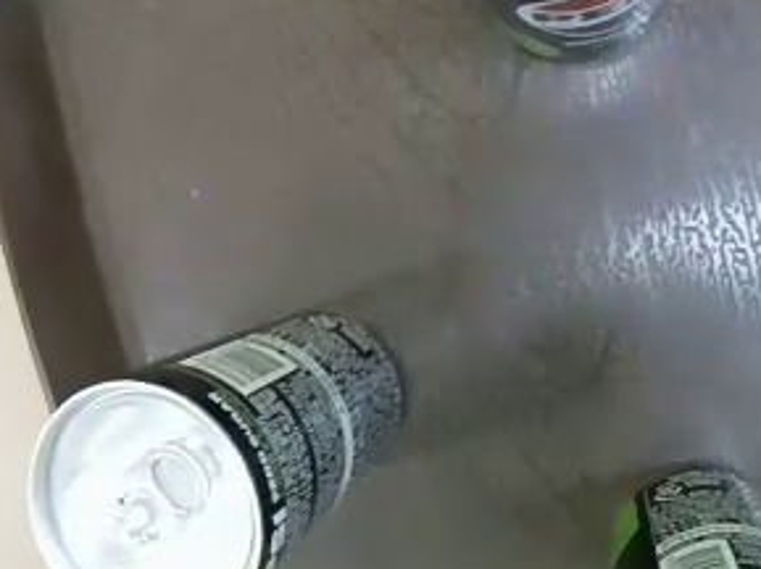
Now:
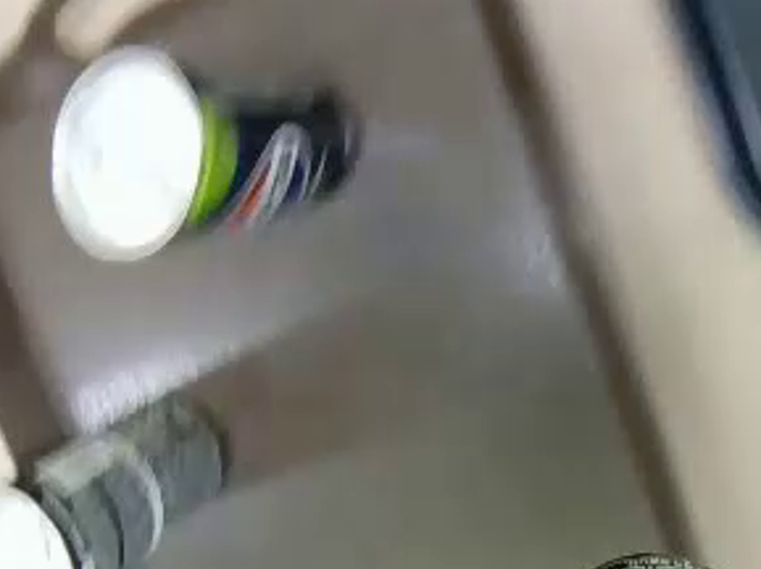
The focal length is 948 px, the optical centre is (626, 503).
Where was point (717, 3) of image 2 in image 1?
out of view
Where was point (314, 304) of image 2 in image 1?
[575, 195]
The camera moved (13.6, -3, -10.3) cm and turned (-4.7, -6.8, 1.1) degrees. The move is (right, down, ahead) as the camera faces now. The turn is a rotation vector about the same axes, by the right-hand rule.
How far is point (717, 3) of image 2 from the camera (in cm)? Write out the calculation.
Same point in image 1: out of view, so can't triangulate
Depth: about 29.8 cm
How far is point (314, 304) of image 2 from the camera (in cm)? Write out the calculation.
Same point in image 1: (575, 195)
Lens distortion: too large to triangulate
Depth: about 35.3 cm
